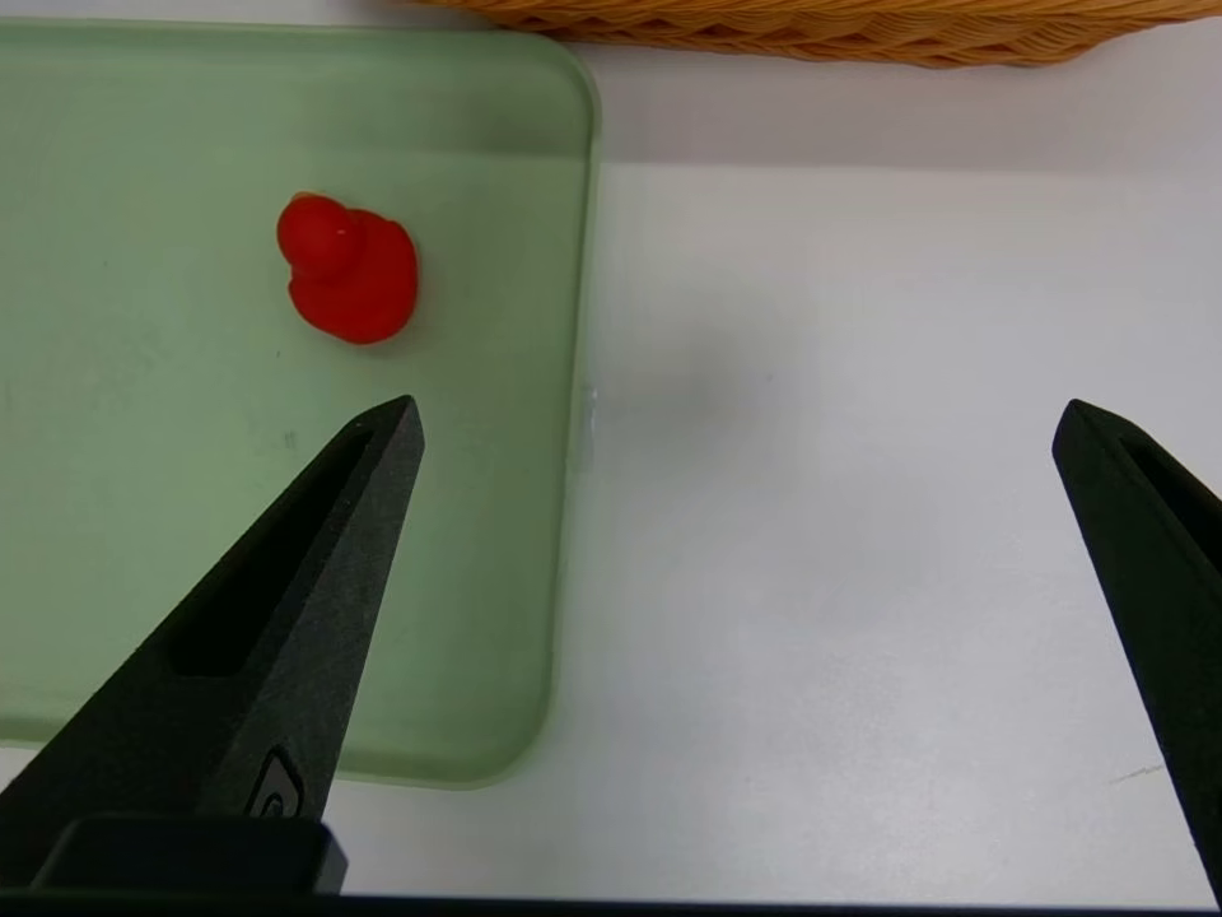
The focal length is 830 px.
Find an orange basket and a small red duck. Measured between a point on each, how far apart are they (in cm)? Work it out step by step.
Orange basket: pixel (942, 40), depth ≈ 27.6 cm
Small red duck: pixel (348, 250), depth ≈ 27.1 cm
Offset in the image plane ≈ 21.1 cm
Depth offset = 27.6 - 27.1 = 0.5 cm
Distance = √(offset in the image plane² + depth offset²) = √(21.1² + 0.5²) = 21.1 cm
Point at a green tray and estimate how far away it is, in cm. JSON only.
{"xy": [99, 392], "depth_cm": 30.9}
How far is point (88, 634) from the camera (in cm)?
30.1
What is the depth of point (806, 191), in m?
0.304
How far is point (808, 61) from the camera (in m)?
0.308
